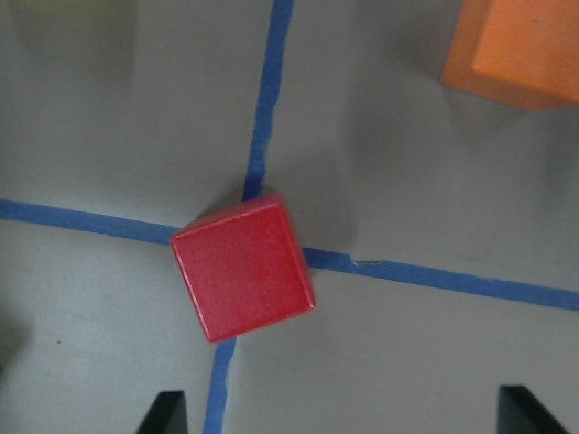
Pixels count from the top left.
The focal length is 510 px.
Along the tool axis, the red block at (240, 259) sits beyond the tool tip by 0.06 m.
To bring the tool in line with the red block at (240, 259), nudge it left.
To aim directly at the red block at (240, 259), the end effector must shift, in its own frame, up.
